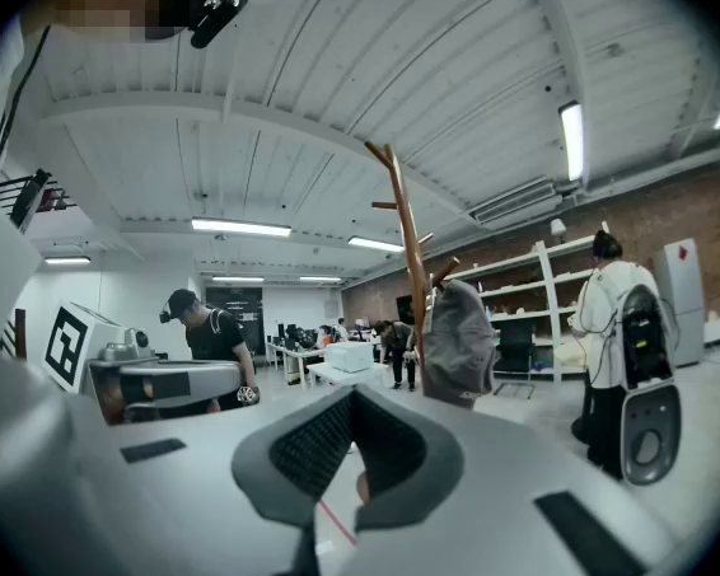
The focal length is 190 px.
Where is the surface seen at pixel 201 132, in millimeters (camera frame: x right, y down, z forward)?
(-1341, -1326, 1066)

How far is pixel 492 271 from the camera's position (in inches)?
114.28

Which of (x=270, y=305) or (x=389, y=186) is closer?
(x=389, y=186)

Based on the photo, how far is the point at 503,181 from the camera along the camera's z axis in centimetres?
213.9

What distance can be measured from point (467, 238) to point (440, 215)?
38.14 inches

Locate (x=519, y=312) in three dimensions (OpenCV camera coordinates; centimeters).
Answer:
(236.7, 36.1, 237.6)

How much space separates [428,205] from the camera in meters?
2.722

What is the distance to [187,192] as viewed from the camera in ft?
5.512

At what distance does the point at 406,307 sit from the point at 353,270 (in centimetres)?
171.1

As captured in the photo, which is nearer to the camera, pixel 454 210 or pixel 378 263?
pixel 454 210

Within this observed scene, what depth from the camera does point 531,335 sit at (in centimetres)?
213.6

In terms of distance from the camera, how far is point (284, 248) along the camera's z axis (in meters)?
3.714

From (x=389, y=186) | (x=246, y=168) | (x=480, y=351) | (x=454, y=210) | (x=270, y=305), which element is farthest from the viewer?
(x=270, y=305)

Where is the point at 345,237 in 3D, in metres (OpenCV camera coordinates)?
(-0.286, -1.002, 3.689)

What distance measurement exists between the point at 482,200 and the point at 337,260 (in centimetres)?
336.8

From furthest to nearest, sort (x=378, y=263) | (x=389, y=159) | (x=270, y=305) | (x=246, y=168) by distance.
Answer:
(x=378, y=263), (x=270, y=305), (x=246, y=168), (x=389, y=159)

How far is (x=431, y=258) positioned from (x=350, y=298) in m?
2.248

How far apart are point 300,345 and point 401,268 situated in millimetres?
3004

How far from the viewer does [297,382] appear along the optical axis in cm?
359.9

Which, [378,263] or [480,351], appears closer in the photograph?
[480,351]

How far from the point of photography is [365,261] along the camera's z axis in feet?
16.244

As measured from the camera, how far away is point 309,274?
4659mm

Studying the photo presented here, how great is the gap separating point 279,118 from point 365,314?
4.397 metres
